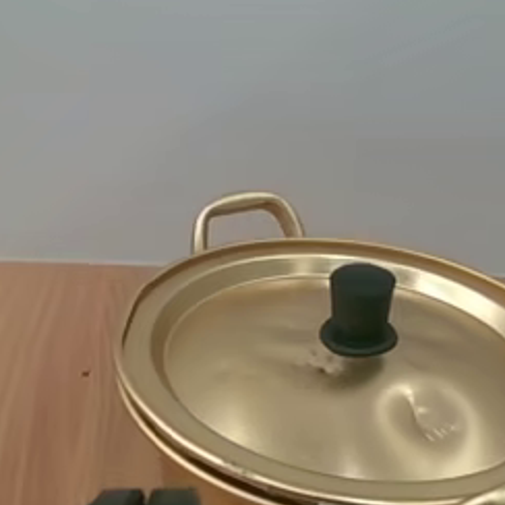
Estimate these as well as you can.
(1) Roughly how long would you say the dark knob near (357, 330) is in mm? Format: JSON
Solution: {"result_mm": 32}
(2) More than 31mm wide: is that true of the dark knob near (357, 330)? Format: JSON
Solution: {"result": false}
